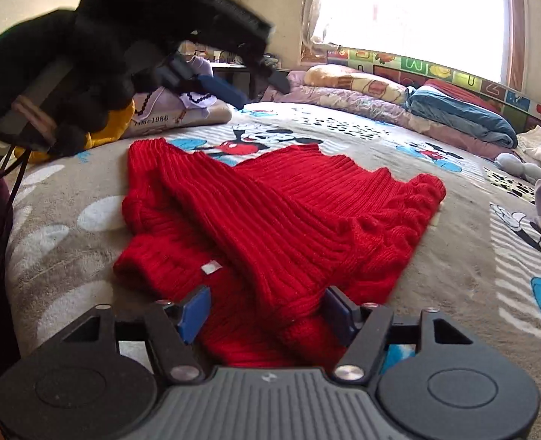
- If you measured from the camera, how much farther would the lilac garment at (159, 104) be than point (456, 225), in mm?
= 247
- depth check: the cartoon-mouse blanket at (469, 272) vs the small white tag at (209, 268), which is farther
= cartoon-mouse blanket
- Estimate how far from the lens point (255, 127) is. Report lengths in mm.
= 667
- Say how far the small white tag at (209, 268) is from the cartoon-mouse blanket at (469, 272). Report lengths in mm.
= 233
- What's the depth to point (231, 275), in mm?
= 167
